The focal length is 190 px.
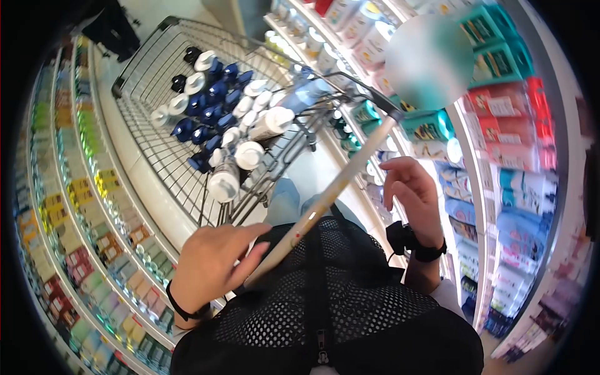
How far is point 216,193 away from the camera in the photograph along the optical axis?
1.263 ft

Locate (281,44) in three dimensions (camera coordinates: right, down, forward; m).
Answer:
(-0.140, -0.809, 0.814)

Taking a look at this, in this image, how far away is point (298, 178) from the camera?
5.012 ft

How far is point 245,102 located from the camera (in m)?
0.550

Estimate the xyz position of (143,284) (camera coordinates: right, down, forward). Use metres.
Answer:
(-1.013, 0.566, 0.752)

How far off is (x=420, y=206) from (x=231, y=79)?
708 millimetres

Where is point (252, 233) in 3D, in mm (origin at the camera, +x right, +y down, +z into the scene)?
(-54, 40, 180)

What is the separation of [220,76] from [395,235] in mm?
706

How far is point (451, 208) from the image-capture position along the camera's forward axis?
660 mm

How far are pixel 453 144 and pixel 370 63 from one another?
349 millimetres

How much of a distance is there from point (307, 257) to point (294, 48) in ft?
3.163

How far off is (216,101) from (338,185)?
20.34 inches

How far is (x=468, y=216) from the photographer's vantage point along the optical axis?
1.833ft

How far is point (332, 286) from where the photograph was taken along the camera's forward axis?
233mm

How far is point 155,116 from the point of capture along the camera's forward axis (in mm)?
468

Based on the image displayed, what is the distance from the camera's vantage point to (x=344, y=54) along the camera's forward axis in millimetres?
520

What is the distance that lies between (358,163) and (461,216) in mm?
630

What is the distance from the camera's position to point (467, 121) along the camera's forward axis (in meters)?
0.296
